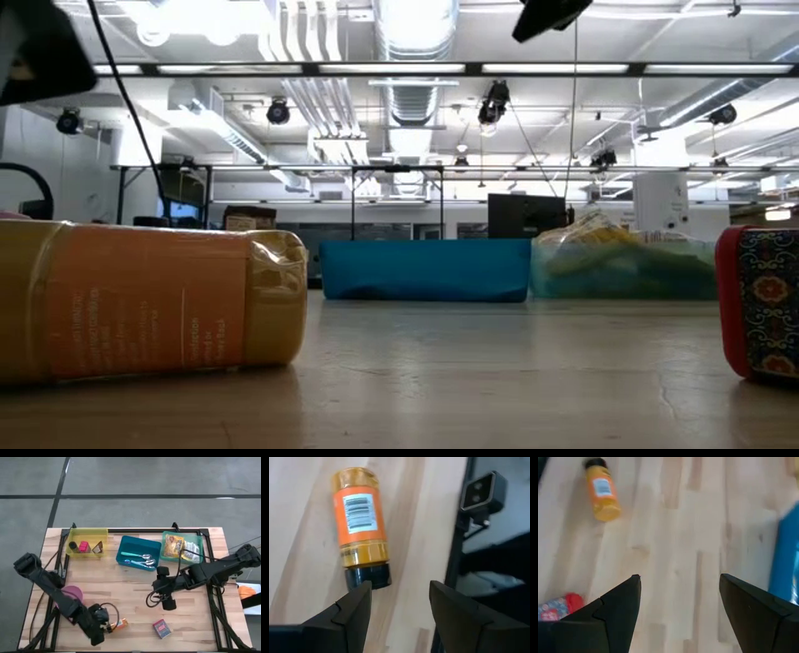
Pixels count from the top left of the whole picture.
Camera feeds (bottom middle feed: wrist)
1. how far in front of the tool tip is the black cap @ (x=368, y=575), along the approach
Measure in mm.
About 43 mm along the axis.
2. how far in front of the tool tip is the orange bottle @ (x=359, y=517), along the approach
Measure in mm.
About 61 mm along the axis.
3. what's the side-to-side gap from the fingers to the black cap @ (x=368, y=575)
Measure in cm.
2.5 cm to the left, more or less.
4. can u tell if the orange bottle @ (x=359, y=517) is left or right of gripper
Looks like left.
